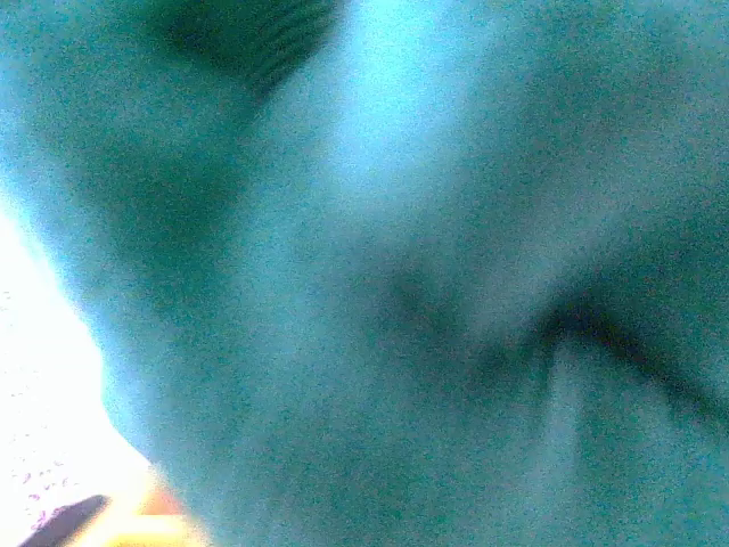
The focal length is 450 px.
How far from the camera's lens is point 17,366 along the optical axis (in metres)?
0.623

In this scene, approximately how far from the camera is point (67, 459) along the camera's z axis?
65.2cm

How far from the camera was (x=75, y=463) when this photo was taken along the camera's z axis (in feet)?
2.159

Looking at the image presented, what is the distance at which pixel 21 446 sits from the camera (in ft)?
2.026
